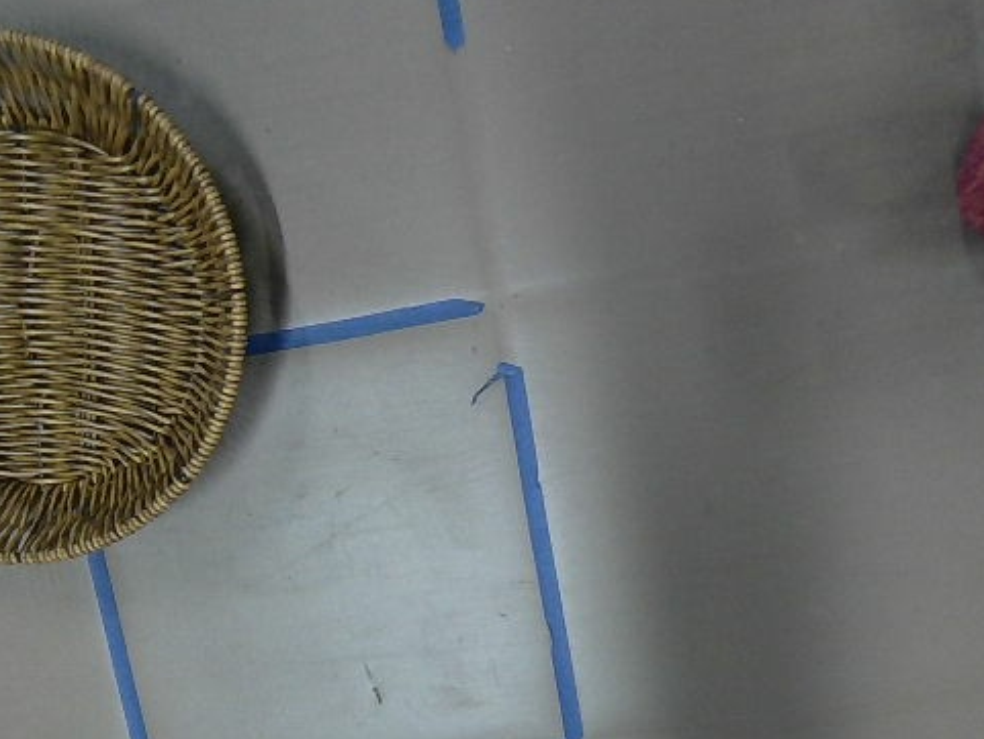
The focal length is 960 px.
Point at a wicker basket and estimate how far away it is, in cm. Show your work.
Pixel: (29, 183)
Edge pixels: (55, 44), (55, 559)
Span in pixels = 559 - 44 = 515 px
Actual span ≈ 24.1 cm
Depth = focal length * actual span / span in pixels = 960 * 24.1 / 515 = 44.9 cm
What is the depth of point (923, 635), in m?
0.49
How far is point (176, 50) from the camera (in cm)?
45.5
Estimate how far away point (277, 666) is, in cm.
51.3
